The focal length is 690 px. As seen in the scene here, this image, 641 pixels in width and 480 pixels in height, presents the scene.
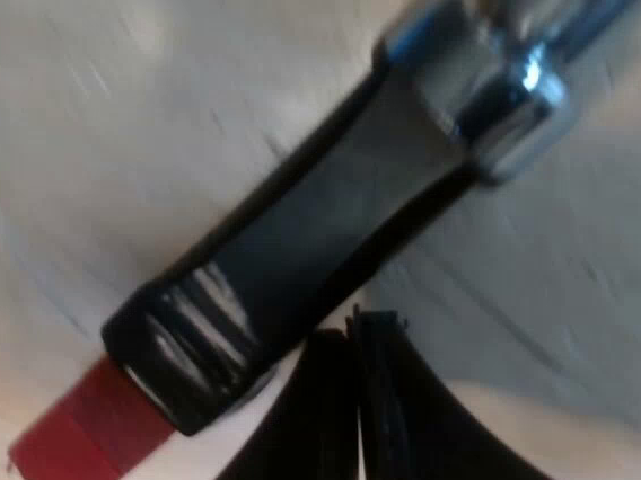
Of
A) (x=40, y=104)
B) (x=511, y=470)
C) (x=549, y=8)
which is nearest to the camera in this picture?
(x=511, y=470)

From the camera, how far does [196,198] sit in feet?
0.436

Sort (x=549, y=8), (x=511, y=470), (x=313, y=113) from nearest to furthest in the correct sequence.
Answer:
(x=511, y=470) < (x=549, y=8) < (x=313, y=113)

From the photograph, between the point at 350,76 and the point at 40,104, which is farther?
the point at 40,104

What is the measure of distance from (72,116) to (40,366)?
0.213 ft

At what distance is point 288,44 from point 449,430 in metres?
0.068

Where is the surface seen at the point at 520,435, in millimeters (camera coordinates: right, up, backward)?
(36, -35, -123)

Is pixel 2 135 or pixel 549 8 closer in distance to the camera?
pixel 549 8

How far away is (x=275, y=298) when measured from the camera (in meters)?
0.121

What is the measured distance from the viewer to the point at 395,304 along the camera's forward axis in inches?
4.88

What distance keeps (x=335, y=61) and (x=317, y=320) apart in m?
0.046

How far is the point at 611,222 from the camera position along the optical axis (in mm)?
104

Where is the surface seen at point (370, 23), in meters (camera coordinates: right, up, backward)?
(0.008, 0.034, -0.108)

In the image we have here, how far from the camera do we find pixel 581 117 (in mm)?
101

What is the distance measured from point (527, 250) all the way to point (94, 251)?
89mm

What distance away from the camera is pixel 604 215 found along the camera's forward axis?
104mm

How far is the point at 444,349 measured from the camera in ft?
0.404

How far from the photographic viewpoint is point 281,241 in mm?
119

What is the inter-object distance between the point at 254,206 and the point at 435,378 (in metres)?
0.047

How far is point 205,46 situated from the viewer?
121mm

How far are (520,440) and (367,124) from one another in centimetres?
6.3

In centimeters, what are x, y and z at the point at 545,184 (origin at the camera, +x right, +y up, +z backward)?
(3.5, 0.9, -10.6)

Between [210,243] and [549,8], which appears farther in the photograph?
[210,243]
